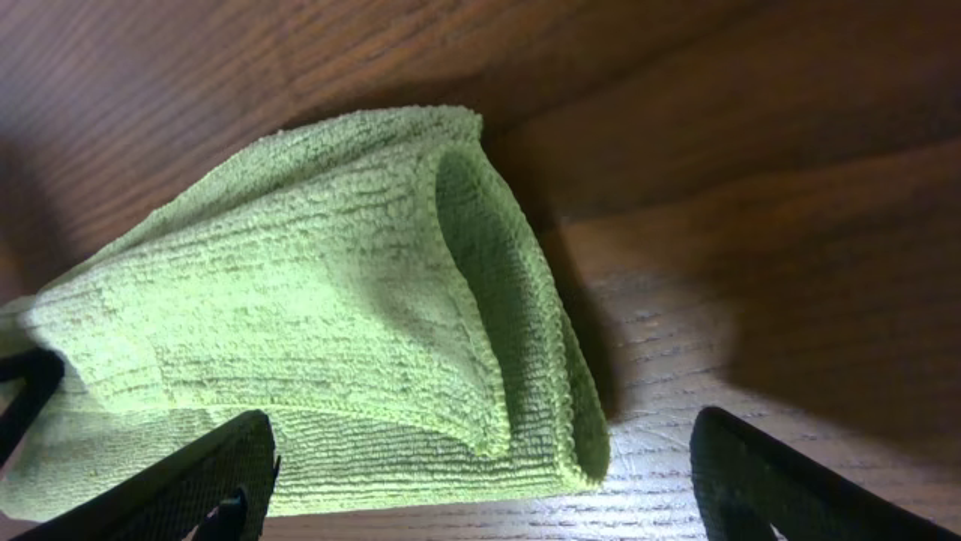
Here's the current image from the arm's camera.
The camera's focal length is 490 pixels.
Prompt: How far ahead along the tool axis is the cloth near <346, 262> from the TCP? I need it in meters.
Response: Roughly 0.030 m.

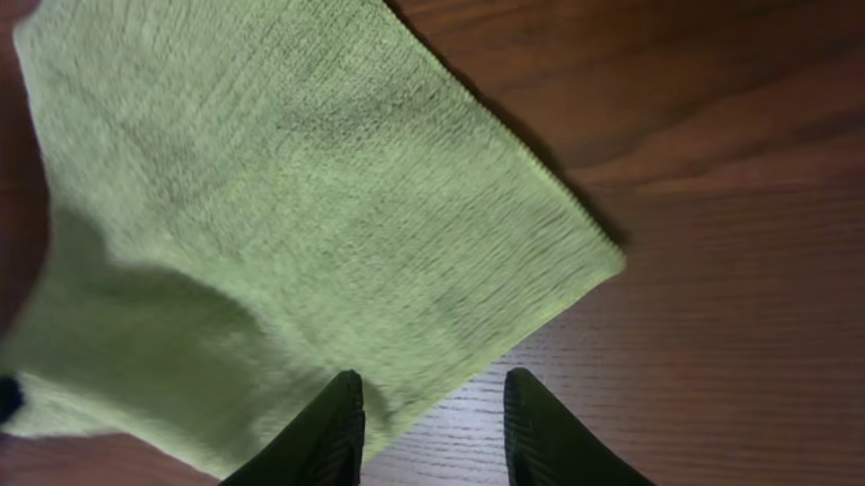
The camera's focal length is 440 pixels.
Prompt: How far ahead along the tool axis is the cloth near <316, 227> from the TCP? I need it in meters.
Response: Roughly 0.131 m.

